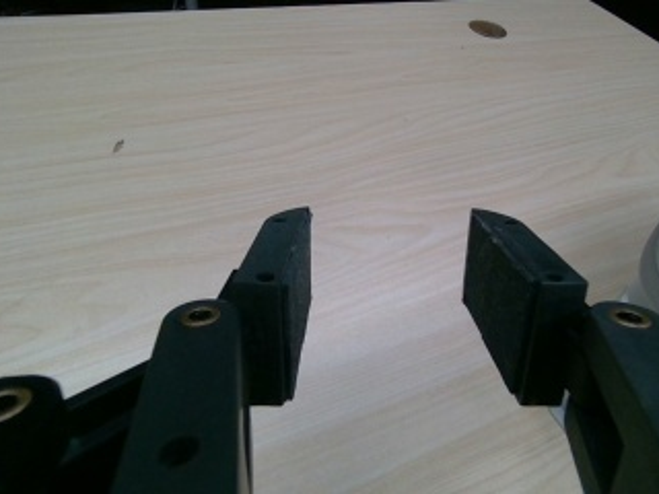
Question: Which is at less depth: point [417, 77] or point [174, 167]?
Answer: point [174, 167]

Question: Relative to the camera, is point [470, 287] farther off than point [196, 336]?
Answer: Yes

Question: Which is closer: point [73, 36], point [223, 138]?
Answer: The nearer one is point [223, 138].

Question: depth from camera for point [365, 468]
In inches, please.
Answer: 8.3 inches from the camera.

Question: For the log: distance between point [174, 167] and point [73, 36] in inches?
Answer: Close to 8.4 inches.

